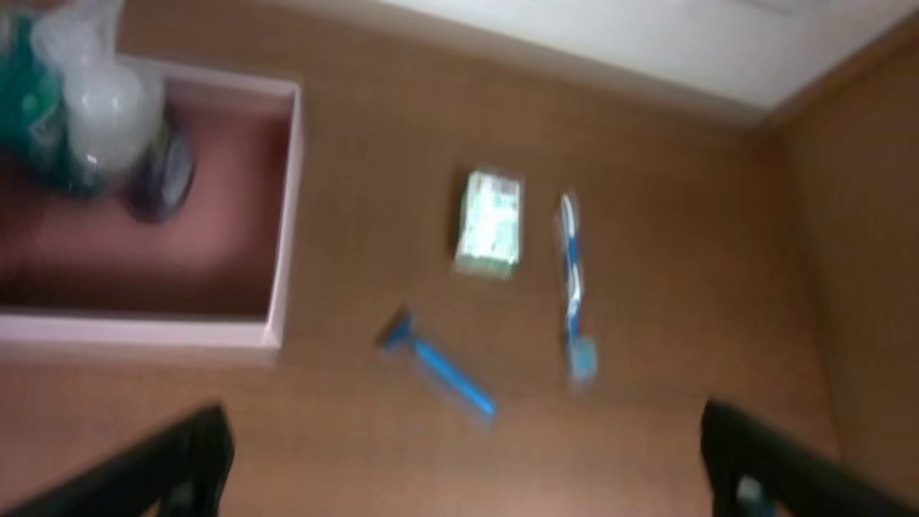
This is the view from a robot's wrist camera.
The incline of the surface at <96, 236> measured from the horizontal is 0 deg.
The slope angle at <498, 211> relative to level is 1 deg.
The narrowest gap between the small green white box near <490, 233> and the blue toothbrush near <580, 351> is 5.6 centimeters.
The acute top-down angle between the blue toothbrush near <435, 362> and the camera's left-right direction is 44 deg.
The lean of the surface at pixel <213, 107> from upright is 2 deg.
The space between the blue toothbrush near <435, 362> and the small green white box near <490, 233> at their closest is 6.7 centimeters.
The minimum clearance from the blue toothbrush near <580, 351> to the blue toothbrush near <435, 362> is 8.5 centimeters.
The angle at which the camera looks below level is 64 deg.
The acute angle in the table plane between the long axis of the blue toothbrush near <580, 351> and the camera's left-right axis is 88 deg.
